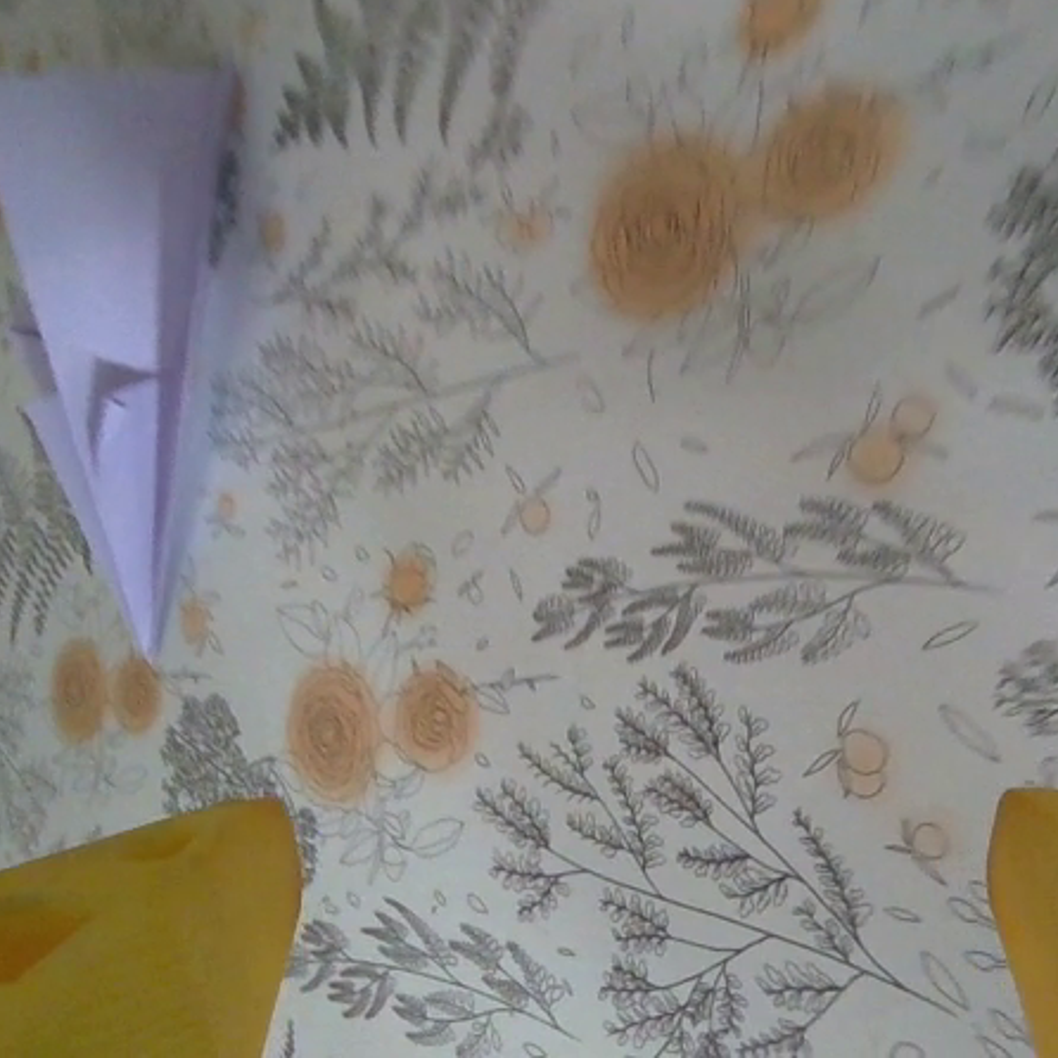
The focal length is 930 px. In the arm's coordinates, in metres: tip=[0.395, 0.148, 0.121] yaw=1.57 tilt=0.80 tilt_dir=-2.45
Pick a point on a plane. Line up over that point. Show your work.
Plane: at (117, 276)
Going straight down, the gripper lands at: (937, 732)
Error right in the picture ≈ -0.253 m
Error up in the picture ≈ 0.140 m
Picture right, in the arm's axes = (cos(yaw), sin(yaw)) = (cos(1.57), sin(1.57)) = (0.001, 1.000)
Picture up, in the arm's axes = (-sin(yaw), cos(yaw)) = (-1.000, 0.001)
Move = error right * picture right + error up * picture up = -0.253 * (0.001, 1.000) + 0.140 * (-1.000, 0.001) = (-0.140, -0.253) m
Target = tip + move = (0.395, 0.148) + (-0.140, -0.253) = (0.255, -0.105) m
Length of the move = sqrt((-0.140)^2 + (-0.253)^2) = 0.289 m
Already lined up (within 0.02 m)? 0.289 >= 0.02, so no
